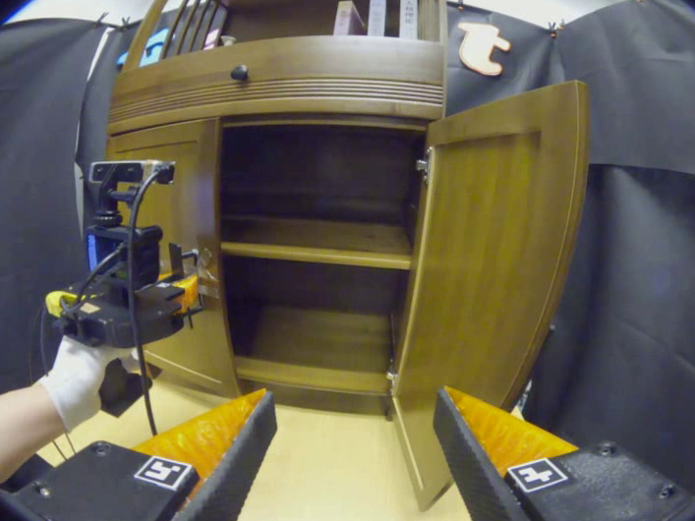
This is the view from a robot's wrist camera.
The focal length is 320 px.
Q1. Which sits further from the lens, the spot at pixel (368, 151) or the spot at pixel (203, 372)?
A1. spot at pixel (368, 151)

Q2. Is the spot at pixel (431, 326) nearer to the camera than the spot at pixel (290, 176), or the other way round?
A2. spot at pixel (431, 326)

Q3. What's the z-distance of the spot at pixel (316, 162) from the camera (inches)?
A3. 28.4

Q4. Looking at this photo, what's the depth of the spot at pixel (289, 414) (inches)?
A4. 22.1

Q5. Estimate the distance between the camera and the spot at pixel (467, 54). (in inches)
A5. 30.4

